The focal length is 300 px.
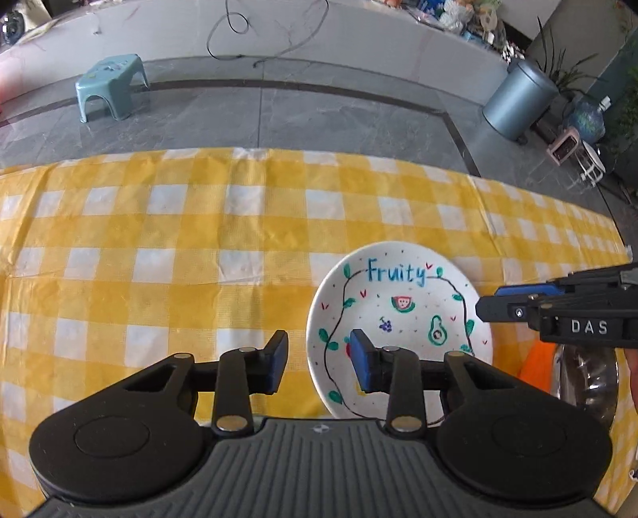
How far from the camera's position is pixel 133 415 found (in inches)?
2.12

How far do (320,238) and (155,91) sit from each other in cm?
101.1

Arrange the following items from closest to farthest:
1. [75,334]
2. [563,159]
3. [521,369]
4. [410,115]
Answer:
[75,334] < [521,369] < [410,115] < [563,159]

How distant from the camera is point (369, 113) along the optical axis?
94.7 centimetres

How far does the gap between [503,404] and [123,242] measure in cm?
23.7

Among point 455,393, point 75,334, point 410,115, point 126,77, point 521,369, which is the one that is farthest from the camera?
point 410,115

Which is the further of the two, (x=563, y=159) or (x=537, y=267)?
(x=563, y=159)

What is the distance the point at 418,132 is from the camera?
0.97 meters

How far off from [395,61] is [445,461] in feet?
4.54

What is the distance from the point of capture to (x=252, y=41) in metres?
0.89

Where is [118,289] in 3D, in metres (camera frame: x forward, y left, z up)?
(0.173, 0.140, -0.016)

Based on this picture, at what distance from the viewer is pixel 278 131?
2.670 feet

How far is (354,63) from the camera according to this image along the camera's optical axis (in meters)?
1.04

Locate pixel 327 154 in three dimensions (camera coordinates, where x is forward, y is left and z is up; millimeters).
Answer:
(262, -7, 104)

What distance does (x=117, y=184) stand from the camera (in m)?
0.20

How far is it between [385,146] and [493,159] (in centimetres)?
54.1

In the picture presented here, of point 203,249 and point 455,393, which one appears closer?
point 455,393

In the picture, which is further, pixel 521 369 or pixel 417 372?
pixel 521 369

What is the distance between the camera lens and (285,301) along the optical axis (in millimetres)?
198

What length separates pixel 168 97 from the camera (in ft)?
2.61

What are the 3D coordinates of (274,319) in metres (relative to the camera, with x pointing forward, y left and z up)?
(0.191, 0.030, -0.035)

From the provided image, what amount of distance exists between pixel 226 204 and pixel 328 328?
120mm

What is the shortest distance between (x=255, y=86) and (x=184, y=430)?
3.568ft
